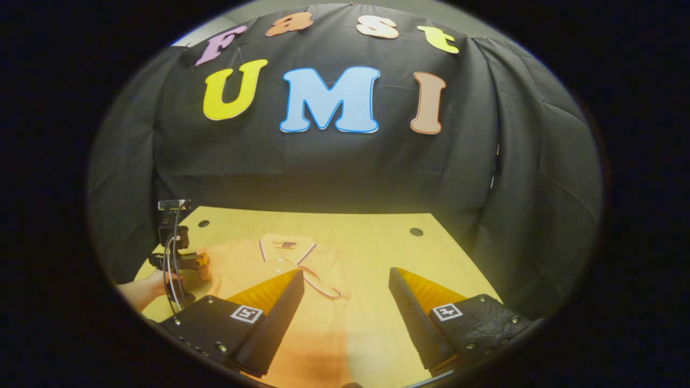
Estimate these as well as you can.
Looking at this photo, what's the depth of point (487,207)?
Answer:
about 0.57 m
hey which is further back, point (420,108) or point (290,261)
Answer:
point (420,108)
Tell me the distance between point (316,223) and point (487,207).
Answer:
about 0.74 m
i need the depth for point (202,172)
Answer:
about 0.56 m
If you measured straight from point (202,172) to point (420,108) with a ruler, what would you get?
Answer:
about 0.96 m
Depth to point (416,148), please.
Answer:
about 0.60 m
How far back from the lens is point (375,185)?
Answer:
about 0.66 m
